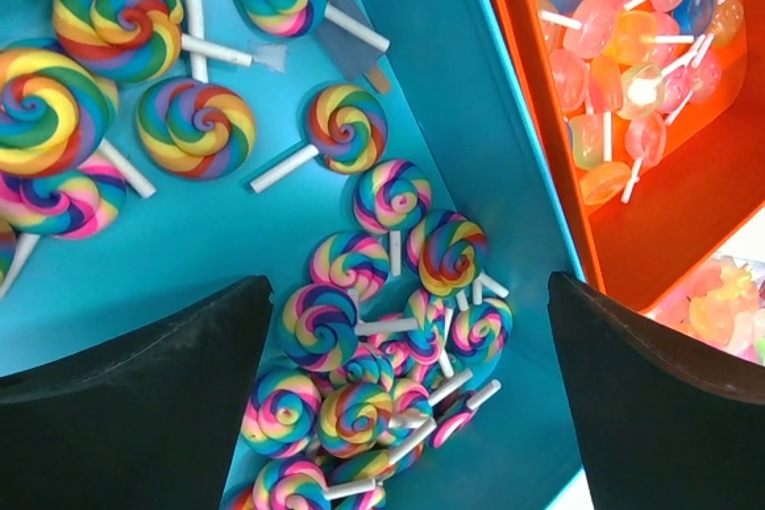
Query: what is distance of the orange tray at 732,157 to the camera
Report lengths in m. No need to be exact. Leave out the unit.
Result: 0.23
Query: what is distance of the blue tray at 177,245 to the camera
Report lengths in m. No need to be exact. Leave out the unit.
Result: 0.14
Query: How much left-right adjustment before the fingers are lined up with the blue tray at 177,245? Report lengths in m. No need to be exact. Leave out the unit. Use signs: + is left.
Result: +0.06
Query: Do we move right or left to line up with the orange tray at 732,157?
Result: right
